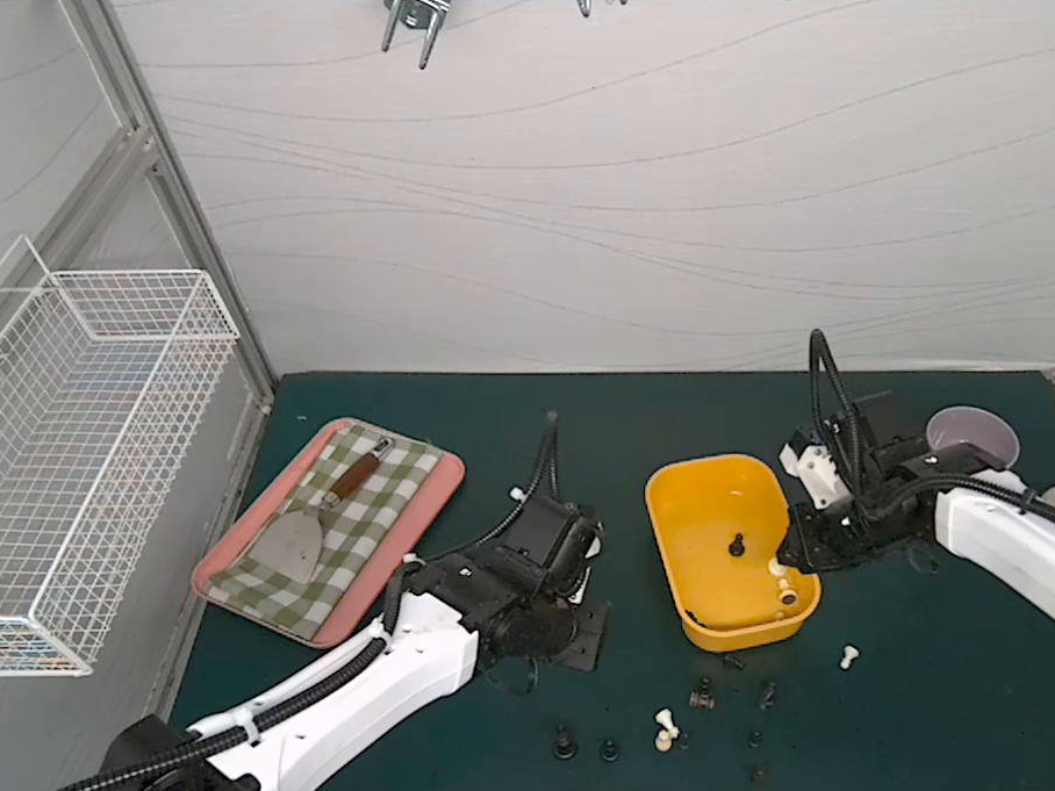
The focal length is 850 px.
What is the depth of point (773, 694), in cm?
92.1
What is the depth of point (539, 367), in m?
1.227
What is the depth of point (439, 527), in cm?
107.0
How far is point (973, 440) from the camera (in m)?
1.121
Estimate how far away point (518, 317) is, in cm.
119.0
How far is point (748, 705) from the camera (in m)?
0.922
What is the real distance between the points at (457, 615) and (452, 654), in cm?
2.6
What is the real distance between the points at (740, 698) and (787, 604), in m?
0.130
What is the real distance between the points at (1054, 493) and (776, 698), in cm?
43.9
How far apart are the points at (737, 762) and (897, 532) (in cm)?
30.8
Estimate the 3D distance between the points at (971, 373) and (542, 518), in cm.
85.7
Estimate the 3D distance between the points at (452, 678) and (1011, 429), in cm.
82.8
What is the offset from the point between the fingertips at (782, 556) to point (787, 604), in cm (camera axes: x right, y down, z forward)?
1.9, 6.5, 7.8
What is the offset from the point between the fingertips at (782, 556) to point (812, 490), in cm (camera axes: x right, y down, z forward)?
1.7, -7.4, -7.5
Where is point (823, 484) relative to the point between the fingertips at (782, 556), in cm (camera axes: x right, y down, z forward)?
3.0, -8.0, -6.6
